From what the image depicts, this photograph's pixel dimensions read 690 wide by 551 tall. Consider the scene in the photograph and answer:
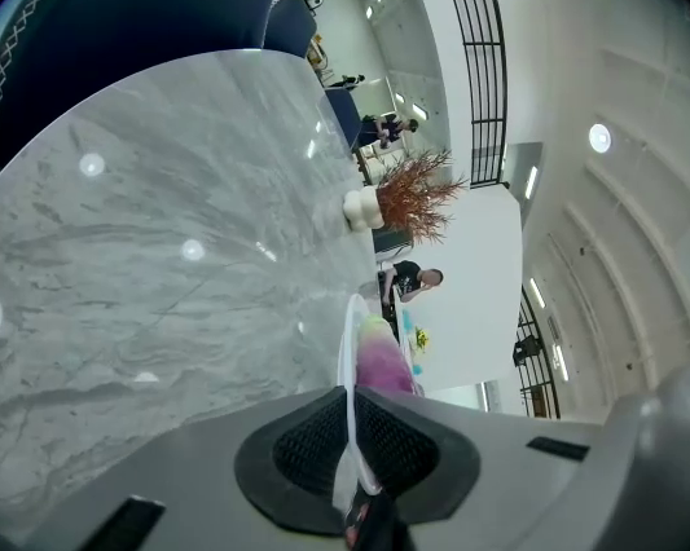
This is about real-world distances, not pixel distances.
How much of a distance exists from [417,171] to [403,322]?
121.6 cm

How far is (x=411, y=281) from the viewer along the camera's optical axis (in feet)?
6.747

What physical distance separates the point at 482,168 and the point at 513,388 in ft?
16.432

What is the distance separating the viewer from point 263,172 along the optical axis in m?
0.183

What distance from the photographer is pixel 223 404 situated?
8.8cm

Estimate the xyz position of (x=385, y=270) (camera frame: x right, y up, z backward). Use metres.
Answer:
(0.420, 0.050, -2.026)

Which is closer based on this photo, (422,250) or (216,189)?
(216,189)

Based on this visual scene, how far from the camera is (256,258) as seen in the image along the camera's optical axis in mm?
151

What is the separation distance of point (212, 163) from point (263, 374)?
16.1 cm

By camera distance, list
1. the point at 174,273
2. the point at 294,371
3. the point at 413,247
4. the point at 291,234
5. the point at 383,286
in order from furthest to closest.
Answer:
the point at 413,247 → the point at 383,286 → the point at 291,234 → the point at 294,371 → the point at 174,273

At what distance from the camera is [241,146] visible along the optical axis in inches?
6.11

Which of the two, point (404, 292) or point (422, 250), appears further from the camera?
point (422, 250)

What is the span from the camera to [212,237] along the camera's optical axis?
114 mm

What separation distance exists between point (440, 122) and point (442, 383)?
194.00 inches

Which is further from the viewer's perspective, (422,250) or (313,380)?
(422,250)

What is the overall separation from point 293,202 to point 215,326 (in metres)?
0.178

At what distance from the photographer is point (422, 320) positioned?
291.7 cm

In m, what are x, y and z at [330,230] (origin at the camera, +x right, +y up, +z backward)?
(-0.025, 0.079, -0.341)

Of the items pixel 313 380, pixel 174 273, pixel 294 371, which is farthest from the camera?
pixel 313 380

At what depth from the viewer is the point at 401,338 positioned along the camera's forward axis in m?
1.166

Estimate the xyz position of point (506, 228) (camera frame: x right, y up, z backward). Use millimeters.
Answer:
(3170, 990, -3181)

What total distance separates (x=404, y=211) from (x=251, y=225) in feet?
1.140

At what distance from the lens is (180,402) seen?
6.7 centimetres
